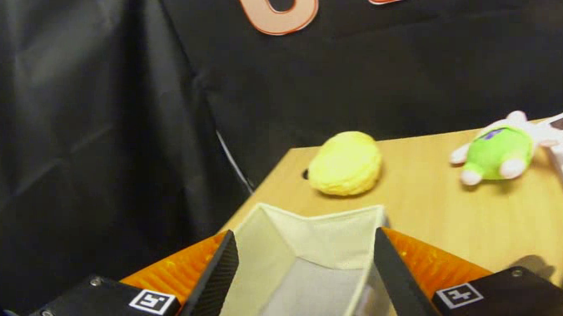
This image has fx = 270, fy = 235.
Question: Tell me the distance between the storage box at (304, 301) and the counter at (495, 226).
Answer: roughly 0.322 m

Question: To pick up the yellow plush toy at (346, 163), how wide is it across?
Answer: roughly 0.151 m

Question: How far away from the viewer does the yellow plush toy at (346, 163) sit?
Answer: roughly 0.520 m

